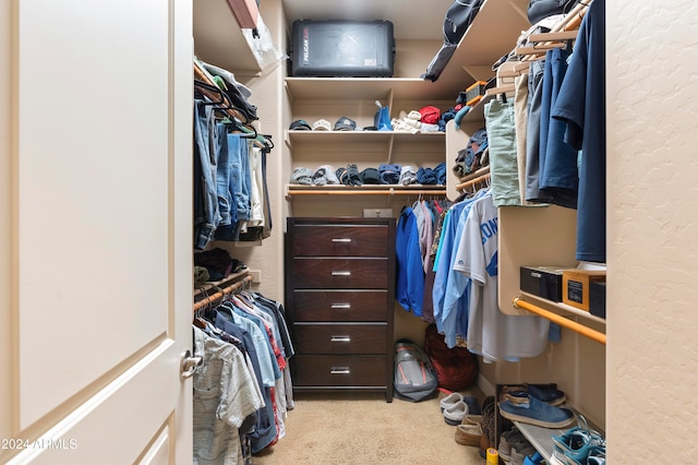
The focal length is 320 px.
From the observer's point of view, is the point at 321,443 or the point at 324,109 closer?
the point at 321,443

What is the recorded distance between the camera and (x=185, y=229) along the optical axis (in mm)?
776

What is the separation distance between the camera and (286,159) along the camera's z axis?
93.4 inches

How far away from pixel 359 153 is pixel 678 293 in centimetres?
235

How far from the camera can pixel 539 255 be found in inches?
51.5

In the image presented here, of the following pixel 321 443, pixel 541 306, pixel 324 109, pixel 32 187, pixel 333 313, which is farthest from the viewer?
pixel 324 109

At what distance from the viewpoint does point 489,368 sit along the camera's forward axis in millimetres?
2271

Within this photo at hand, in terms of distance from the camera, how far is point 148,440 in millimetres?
582

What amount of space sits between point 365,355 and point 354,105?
1990 mm

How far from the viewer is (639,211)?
1.93 feet

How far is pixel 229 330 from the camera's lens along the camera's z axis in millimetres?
1454

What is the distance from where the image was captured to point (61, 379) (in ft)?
1.29

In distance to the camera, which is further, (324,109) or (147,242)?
(324,109)

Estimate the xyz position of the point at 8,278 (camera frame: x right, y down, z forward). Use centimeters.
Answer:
(-36, 5, 33)

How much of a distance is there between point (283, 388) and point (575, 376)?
4.97 feet

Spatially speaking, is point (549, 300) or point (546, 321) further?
point (546, 321)

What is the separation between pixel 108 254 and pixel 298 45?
2.30 m

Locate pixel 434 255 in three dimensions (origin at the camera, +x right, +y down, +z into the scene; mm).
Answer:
(557, 153, 2064)

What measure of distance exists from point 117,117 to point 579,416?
5.81ft

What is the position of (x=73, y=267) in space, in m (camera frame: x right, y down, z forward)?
(-0.36, 0.05, 0.41)

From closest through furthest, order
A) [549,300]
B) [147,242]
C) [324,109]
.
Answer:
[147,242] → [549,300] → [324,109]

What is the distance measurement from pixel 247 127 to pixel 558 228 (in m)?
1.53

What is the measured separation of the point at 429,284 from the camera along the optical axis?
2.12 metres
